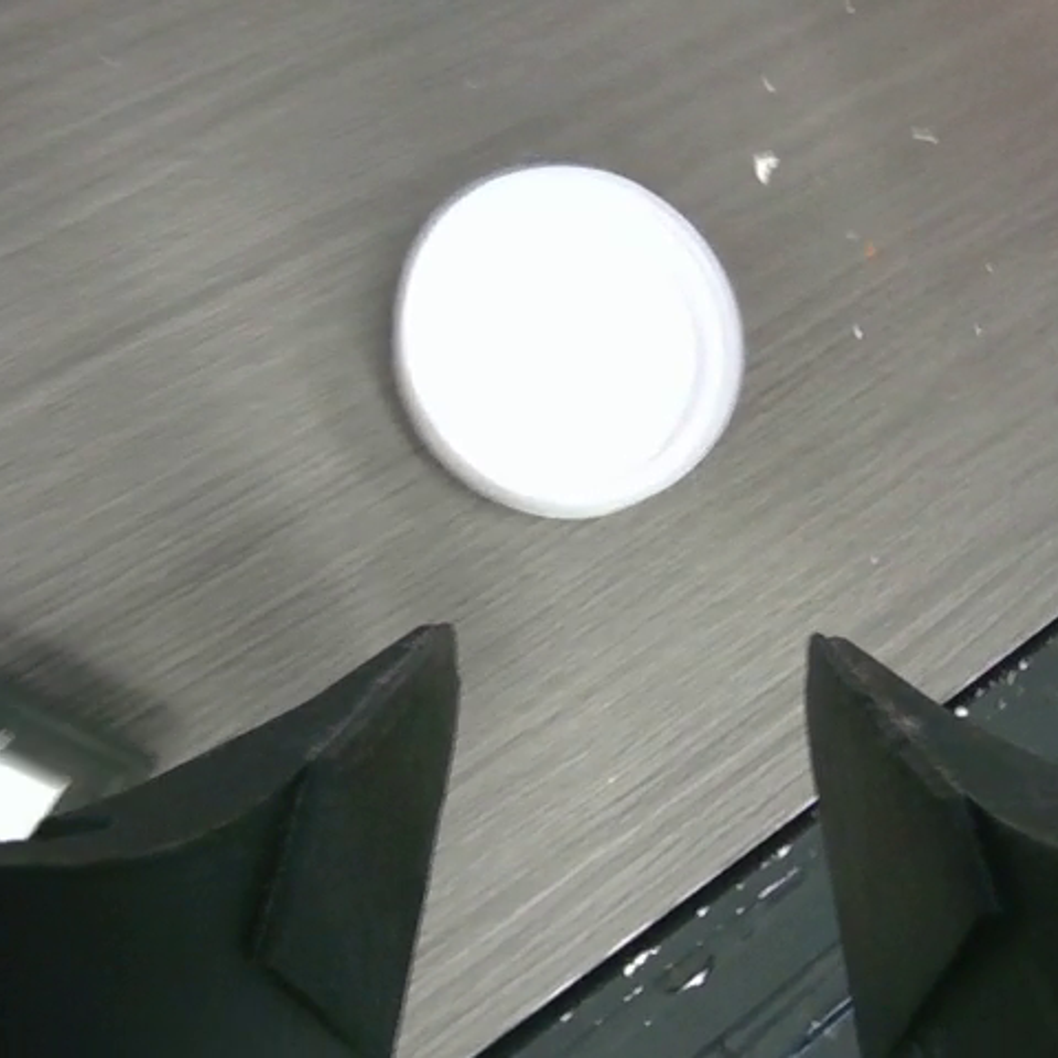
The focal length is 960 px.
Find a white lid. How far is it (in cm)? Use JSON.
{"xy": [569, 318], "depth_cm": 24.9}
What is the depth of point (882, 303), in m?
0.329
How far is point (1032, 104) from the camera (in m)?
0.351
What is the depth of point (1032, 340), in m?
0.349
